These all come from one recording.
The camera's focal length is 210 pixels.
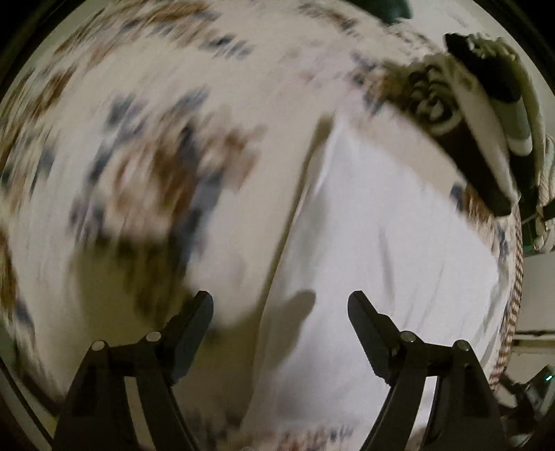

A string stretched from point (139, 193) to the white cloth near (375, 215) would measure 23.8 cm.
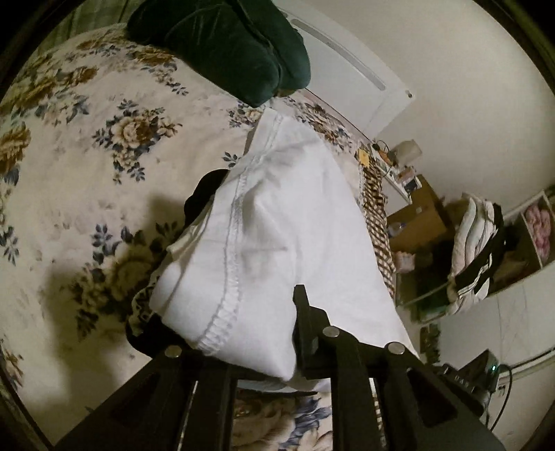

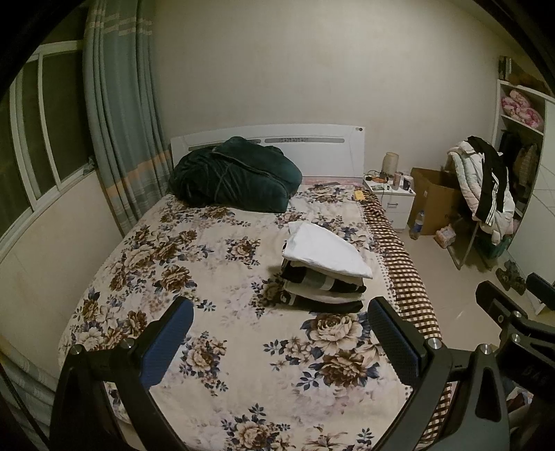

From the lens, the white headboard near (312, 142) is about 162.5 cm away.
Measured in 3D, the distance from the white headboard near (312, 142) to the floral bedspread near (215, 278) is 132.4 cm.
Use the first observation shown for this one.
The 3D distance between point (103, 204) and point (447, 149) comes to 49.8 cm.
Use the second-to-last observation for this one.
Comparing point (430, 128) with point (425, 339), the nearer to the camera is point (430, 128).
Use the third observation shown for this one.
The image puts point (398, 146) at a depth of 164.0 cm.
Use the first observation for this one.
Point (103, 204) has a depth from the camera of 15.1 cm.
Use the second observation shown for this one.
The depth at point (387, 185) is 122.9 cm.
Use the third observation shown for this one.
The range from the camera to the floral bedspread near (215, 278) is 89.5 cm.
